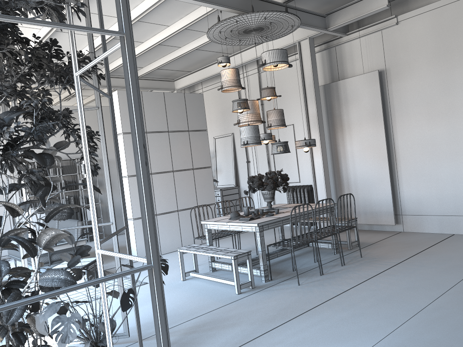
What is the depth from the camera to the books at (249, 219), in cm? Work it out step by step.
Edge pixels: (238, 220), (260, 216)
Physical span parallel to the image plane ≈ 31.9 cm
Apparent span = √((260 − 238)² + (220 − 216)²) = 22 px
Focal length ≈ 400 px
Distance = focal length × physical span ÷ apparent span = 400 × 31.9 ÷ 22 = 580.0 cm
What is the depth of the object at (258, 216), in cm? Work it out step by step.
Edge pixels: (249, 215), (269, 216)
Physical span parallel to the image plane ≈ 30.7 cm
Apparent span = √((269 − 249)² + (216 − 215)²) = 20 px
Distance = focal length × physical span ÷ apparent span = 400 × 30.7 ÷ 20 = 614.0 cm
